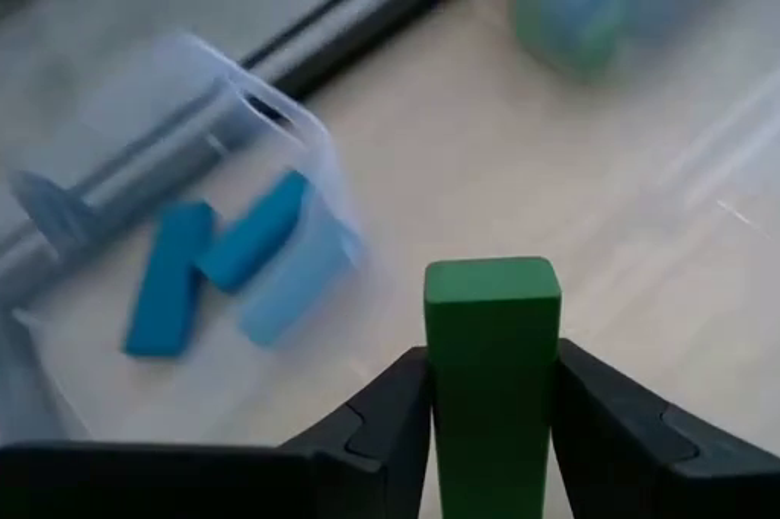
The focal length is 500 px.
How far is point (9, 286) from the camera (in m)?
0.275
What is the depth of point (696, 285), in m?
0.225
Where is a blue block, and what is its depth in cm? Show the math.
Location: (160, 327)
Edges: (153, 357), (192, 203)
Span in the image = √((192 − 153)² + (357 − 203)²) = 159 px
True span ≈ 8.8 cm
Distance = focal length × true span / span in the image = 500 × 8.8 / 159 = 27.7 cm
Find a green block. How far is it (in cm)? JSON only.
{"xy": [491, 296], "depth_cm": 8.6}
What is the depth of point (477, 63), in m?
0.303
